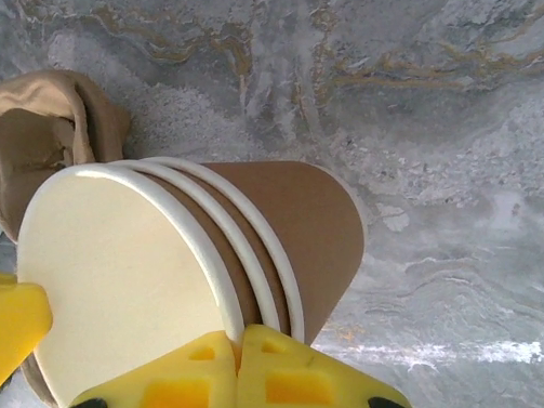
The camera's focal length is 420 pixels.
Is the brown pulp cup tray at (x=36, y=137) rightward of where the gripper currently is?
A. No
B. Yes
A. No
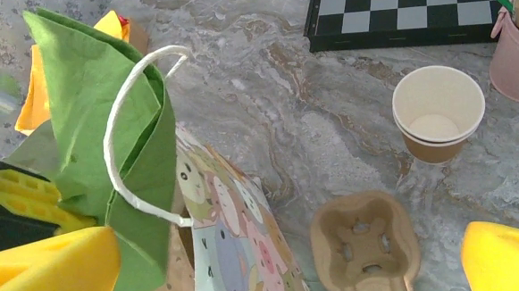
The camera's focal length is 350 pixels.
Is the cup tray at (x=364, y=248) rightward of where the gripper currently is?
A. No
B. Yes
B. Yes
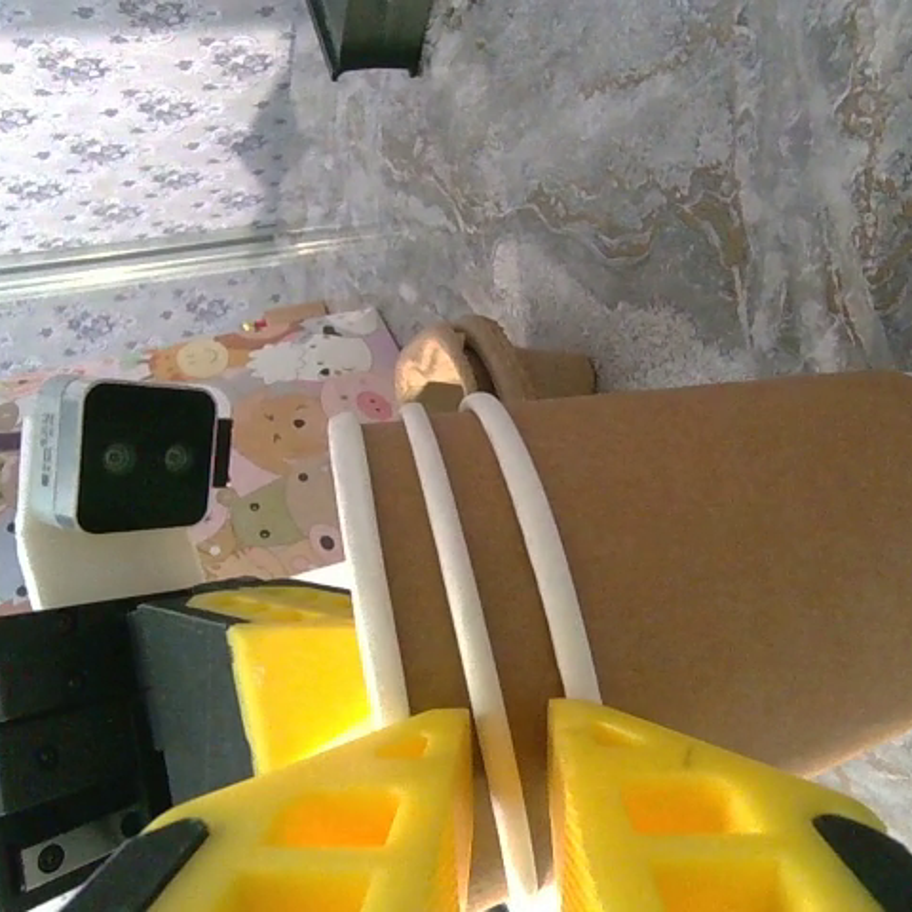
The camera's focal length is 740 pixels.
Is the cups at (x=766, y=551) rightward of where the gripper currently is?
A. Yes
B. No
A. Yes
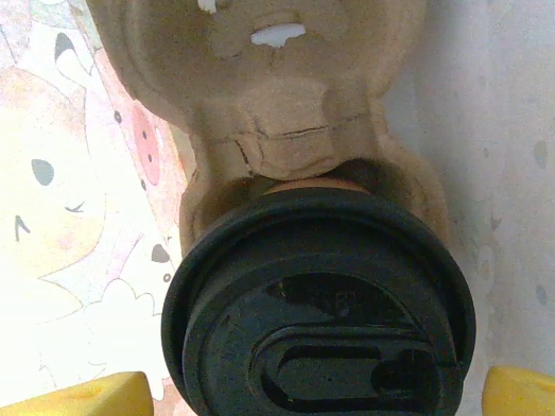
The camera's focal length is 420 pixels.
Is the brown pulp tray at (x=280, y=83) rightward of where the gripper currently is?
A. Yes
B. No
B. No
